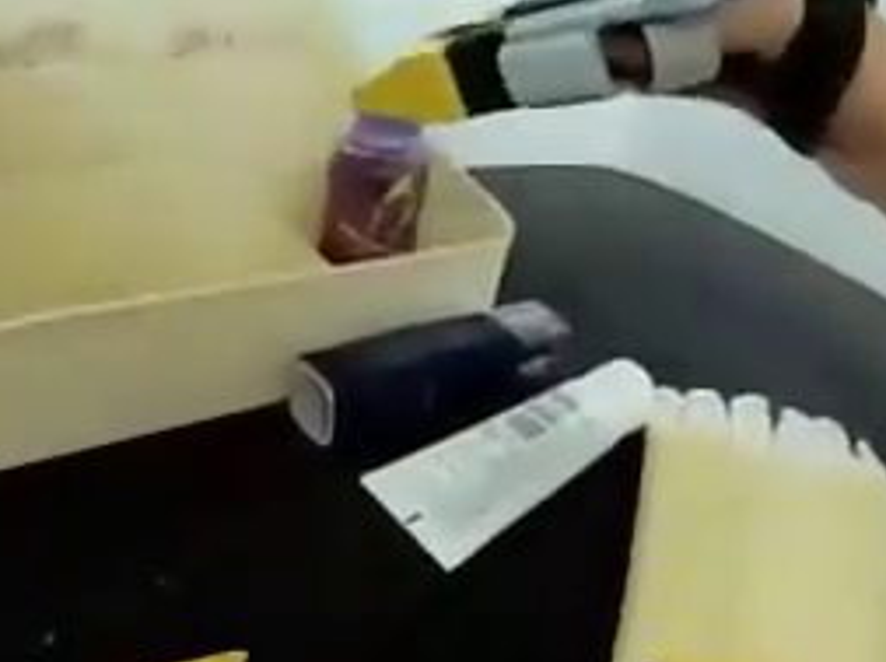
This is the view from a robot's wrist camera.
From the camera's view, which side of the white tube faces away from the cream-and-yellow pleated paper fan, left or right, so a sideways reach there won't hit the cream-and-yellow pleated paper fan?
Answer: left
If this image were rotated a full 360 degrees, on which side of the white tube would the cream-and-yellow pleated paper fan be, left or right?
Answer: right
